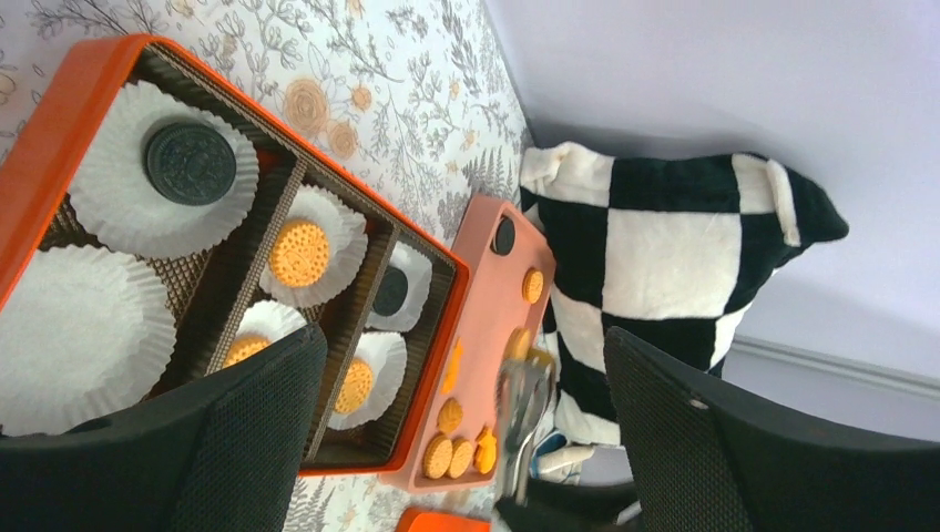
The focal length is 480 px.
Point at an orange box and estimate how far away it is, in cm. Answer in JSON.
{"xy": [105, 61], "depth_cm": 19.9}
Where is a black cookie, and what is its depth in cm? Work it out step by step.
Pixel: (187, 152)
Edge pixels: (190, 123), (190, 205)
Size in the image = 205 - 123 = 82 px
Actual size ~ 4.5 cm
Distance = focal length * actual size / size in the image = 480 * 4.5 / 82 = 26.3 cm
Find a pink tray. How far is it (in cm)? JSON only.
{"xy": [498, 310], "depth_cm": 62.3}
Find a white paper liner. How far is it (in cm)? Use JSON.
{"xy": [145, 226], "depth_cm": 26.0}
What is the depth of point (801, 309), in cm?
82.6
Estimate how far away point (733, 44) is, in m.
0.46
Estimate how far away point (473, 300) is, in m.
0.56
